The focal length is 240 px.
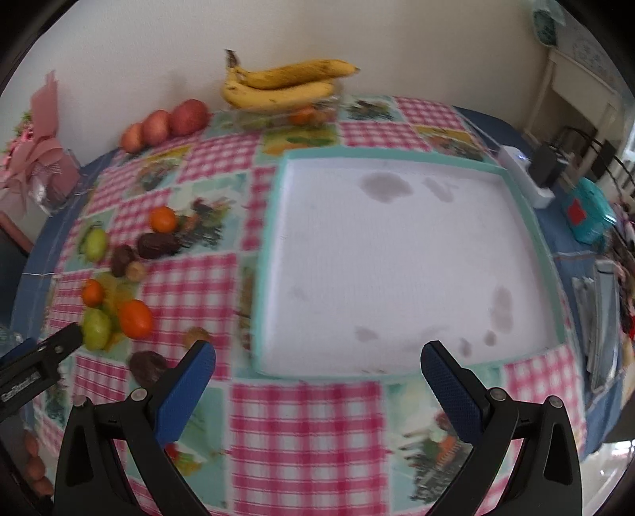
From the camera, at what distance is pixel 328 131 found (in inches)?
12.49

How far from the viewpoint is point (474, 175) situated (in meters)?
0.25

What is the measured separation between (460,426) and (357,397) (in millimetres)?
115

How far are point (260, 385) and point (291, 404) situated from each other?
0.03 metres

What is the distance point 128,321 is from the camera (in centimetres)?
17.4

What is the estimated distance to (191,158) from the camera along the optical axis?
1.040 ft

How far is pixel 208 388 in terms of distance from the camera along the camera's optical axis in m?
0.17

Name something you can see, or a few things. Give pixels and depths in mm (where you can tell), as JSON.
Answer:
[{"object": "white tray", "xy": [397, 258], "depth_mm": 213}, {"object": "teal box", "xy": [587, 216]}, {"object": "black plug", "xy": [546, 162]}]

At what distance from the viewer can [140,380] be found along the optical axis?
0.15m

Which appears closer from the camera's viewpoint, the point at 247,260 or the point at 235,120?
the point at 247,260

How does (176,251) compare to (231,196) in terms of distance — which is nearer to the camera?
(176,251)

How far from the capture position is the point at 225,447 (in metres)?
0.15

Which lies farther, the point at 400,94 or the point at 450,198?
the point at 400,94

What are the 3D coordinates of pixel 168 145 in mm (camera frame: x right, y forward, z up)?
(-290, 366, 249)

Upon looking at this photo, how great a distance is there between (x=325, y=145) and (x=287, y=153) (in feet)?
0.25

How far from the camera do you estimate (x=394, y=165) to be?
0.26 meters

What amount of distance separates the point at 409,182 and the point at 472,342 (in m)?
0.18

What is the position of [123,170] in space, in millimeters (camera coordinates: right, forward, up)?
(-388, 342, 206)
